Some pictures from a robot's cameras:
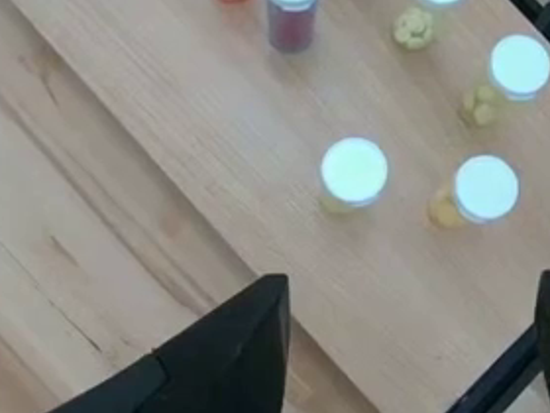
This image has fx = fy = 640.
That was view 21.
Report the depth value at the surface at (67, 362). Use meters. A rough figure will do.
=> 0.35 m
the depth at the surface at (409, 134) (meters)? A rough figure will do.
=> 0.32 m
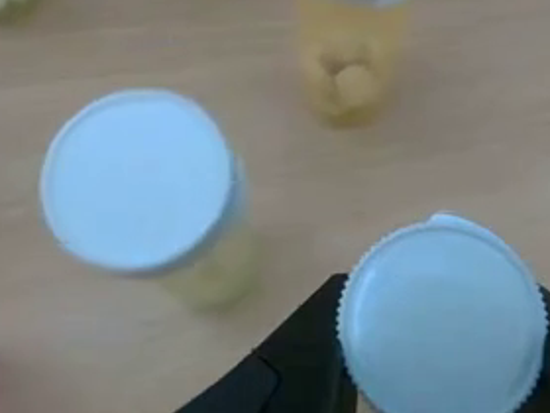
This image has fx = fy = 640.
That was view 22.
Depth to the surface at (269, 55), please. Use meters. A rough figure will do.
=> 0.17 m
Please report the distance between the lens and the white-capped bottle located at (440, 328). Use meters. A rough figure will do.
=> 0.08 m
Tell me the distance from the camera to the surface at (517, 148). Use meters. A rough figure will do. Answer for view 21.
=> 0.31 m
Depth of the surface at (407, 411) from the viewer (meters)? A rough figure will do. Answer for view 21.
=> 0.30 m
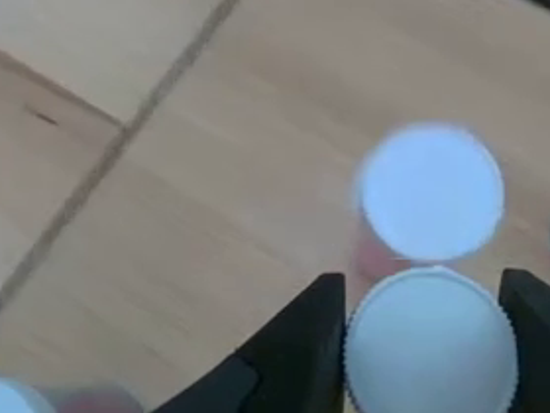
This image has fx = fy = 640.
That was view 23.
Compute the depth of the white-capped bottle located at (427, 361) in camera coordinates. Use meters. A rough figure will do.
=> 0.09 m
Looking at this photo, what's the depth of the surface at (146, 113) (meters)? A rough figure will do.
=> 0.19 m
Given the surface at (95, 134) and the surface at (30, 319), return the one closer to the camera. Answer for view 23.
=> the surface at (30, 319)
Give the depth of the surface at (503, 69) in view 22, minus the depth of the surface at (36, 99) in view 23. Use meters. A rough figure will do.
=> -0.08 m
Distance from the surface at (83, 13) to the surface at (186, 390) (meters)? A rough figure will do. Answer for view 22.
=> 0.10 m
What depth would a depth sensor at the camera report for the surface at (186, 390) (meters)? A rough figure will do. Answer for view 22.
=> 0.14 m
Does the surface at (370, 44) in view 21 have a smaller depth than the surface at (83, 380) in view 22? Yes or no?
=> no
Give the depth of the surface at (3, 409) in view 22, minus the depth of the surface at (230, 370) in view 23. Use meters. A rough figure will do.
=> 0.07 m
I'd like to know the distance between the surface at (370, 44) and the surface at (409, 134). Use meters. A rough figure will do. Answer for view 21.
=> 0.05 m
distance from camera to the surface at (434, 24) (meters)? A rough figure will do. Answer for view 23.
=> 0.19 m
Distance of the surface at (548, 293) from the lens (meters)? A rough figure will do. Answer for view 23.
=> 0.09 m
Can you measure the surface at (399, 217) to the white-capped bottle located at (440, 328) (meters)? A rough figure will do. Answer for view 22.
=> 0.07 m
